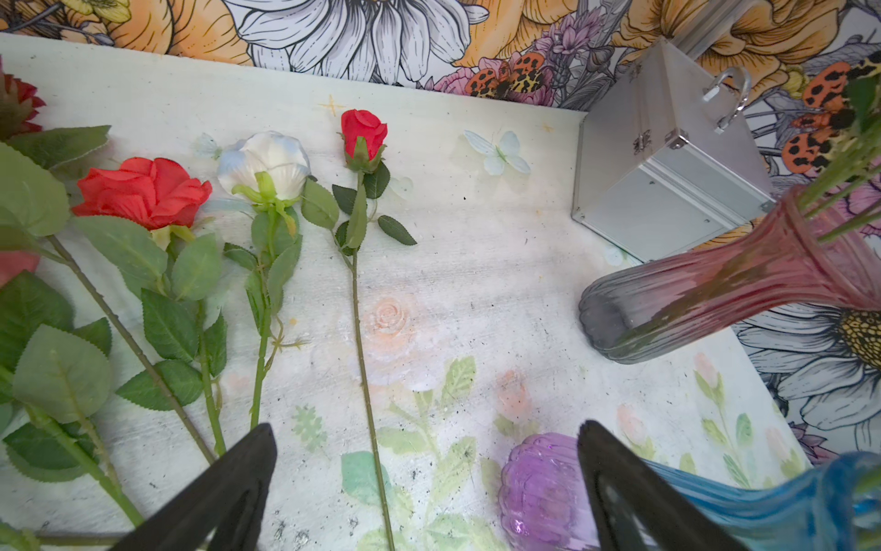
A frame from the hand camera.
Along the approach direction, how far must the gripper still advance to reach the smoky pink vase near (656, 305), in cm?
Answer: 21.3 centimetres
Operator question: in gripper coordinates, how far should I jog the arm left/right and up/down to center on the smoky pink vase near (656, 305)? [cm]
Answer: right: 24.0 centimetres, down: 9.4 centimetres
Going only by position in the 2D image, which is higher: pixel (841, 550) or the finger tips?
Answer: the finger tips
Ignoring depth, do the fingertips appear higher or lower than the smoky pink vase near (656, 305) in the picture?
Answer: lower
